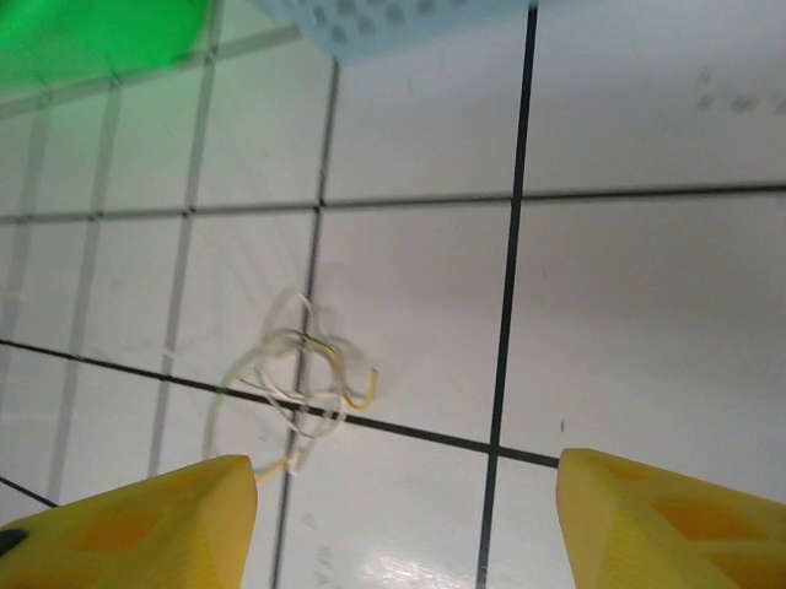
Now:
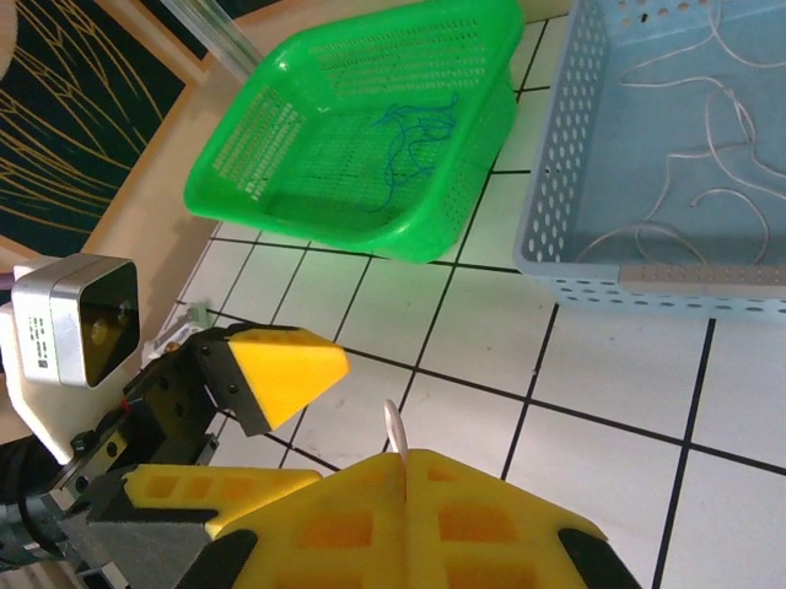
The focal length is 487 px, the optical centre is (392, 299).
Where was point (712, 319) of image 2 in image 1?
[532, 10]
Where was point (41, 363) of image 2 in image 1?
out of view
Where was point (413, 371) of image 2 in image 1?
[185, 216]
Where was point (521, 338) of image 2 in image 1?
[301, 124]
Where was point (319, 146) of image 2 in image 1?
out of view
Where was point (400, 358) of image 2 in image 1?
[168, 202]
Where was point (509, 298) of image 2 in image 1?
[279, 76]
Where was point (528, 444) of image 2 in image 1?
[329, 263]
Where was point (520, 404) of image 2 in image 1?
[310, 218]
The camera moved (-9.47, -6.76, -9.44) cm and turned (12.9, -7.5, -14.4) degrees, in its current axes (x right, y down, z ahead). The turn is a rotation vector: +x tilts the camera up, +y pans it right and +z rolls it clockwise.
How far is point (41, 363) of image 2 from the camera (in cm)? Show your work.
Same point in image 1: out of view, so can't triangulate
Depth ≈ 17.1 cm
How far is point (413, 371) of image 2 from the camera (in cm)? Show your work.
Same point in image 1: (185, 216)
Lens distortion: small
Corrected for the turn = (185, 216) rotated by (-12.9, 7.5, 14.4) degrees = (272, 289)
Shift in x = 272 − 413 = -141 px
Pixels from centre = 272 − 392 = -120 px
Depth = (focal length × move right − pixels from centre × move ahead) ÷ shift = (487 × (-9.47) − (-120) × (-9.44)) ÷ (-141) = (-4611.89 − 1132.8) ÷ (-141) = -5744.69 ÷ (-141) = 40.7 cm
